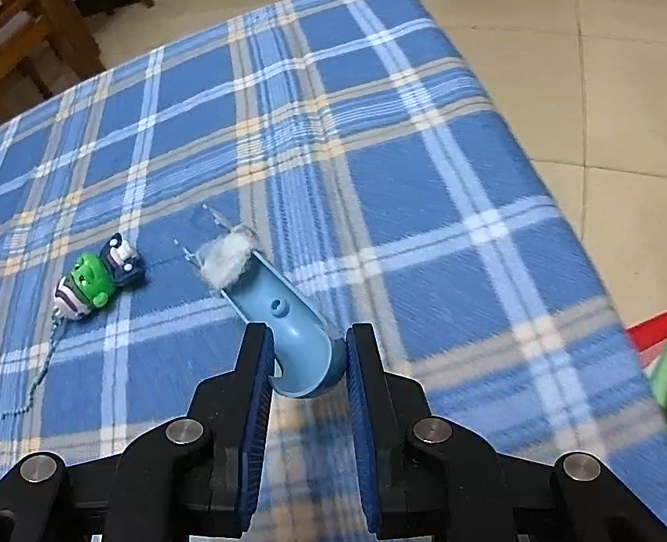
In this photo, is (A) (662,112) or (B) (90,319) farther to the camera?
(A) (662,112)

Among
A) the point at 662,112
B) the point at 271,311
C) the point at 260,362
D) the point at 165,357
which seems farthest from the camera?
the point at 662,112

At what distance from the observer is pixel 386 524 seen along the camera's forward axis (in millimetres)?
70

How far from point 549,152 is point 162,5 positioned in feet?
6.21

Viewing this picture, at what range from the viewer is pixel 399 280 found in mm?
167

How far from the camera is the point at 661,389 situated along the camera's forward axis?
0.560ft

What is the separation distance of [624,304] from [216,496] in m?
0.78

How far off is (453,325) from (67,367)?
0.16 meters

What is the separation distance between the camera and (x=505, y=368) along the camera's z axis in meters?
0.14

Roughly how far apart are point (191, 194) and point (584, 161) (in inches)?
33.70

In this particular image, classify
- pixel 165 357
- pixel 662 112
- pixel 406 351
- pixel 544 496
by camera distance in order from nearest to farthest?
pixel 544 496, pixel 406 351, pixel 165 357, pixel 662 112

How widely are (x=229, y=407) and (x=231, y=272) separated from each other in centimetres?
5.0

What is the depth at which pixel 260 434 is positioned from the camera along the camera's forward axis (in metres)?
0.09

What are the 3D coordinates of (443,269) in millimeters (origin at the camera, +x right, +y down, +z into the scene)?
(38, 0, 165)

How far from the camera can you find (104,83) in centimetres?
32.5

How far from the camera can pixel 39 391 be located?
0.18 metres

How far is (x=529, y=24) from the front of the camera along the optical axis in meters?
1.12

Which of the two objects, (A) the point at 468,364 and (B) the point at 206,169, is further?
(B) the point at 206,169

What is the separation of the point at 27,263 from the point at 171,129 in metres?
0.11

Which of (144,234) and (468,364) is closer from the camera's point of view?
(468,364)

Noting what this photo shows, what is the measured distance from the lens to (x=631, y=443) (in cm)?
11.4

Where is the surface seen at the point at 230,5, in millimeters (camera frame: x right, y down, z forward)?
(-403, -1035, 1668)

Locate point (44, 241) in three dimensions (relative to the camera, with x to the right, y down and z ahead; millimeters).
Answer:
(-161, -13, 237)
